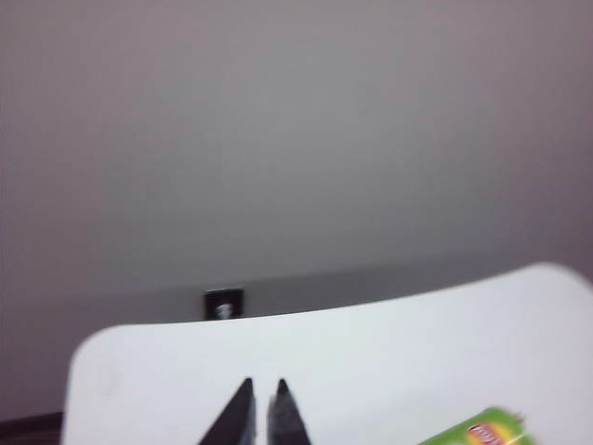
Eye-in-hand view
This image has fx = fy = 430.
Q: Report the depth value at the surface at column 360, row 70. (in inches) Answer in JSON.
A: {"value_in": 29.5}
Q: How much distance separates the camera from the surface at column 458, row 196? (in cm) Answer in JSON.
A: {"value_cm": 99.2}
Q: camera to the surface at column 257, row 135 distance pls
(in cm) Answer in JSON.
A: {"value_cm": 77.7}
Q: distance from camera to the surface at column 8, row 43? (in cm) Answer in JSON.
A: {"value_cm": 60.3}
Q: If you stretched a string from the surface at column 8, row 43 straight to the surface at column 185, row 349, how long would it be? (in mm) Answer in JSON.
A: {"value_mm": 490}
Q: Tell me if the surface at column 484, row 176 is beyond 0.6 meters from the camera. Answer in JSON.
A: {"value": true}
